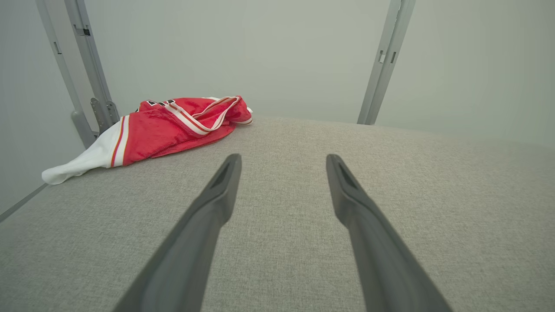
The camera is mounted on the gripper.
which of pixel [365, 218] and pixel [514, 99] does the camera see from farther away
pixel [514, 99]

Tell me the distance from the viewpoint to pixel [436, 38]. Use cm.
60.5 centimeters

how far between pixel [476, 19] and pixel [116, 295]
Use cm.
94.5 centimeters

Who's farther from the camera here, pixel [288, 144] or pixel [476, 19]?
pixel [476, 19]

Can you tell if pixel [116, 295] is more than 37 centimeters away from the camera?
no

